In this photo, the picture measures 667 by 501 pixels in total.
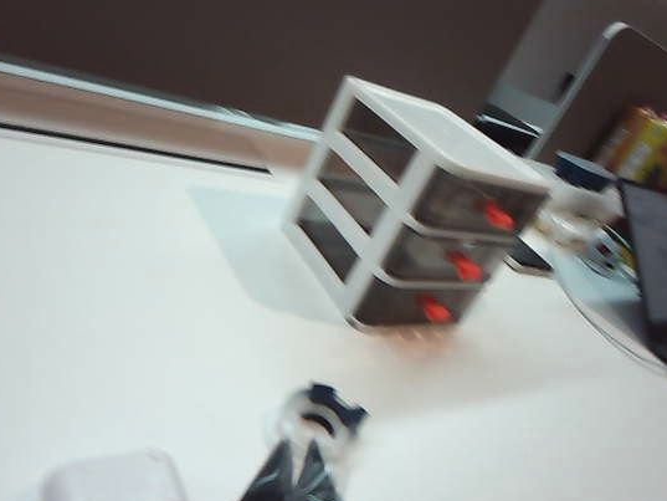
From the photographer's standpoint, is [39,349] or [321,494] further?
[39,349]

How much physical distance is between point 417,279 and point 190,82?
16.20 inches

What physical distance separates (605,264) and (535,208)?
48.7 centimetres

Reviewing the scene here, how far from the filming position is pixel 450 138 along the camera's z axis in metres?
0.447

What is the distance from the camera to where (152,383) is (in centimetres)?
32.9

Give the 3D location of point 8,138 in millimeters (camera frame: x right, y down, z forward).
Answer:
(-279, -96, 495)

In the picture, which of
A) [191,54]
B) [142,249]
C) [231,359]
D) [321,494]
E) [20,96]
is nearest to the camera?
[321,494]

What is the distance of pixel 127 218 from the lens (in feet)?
1.525

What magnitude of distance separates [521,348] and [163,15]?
523mm

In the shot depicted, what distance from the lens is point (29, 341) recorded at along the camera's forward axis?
0.319 m

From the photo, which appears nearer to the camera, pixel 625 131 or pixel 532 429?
pixel 532 429

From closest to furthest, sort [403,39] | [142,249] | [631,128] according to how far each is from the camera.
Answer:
1. [142,249]
2. [403,39]
3. [631,128]

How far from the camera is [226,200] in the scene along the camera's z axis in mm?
563

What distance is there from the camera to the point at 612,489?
418 millimetres

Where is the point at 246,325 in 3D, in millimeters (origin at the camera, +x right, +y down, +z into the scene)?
(-62, 53, 408)

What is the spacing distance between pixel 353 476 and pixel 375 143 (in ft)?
0.832

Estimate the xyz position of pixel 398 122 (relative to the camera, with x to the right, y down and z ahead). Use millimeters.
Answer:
(49, -98, 426)

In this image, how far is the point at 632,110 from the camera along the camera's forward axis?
108.0cm

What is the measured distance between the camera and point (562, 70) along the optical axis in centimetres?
134.4

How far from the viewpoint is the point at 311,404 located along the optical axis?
1.124ft

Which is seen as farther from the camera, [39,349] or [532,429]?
[532,429]

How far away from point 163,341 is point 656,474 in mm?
404

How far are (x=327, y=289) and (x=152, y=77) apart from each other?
0.364 m
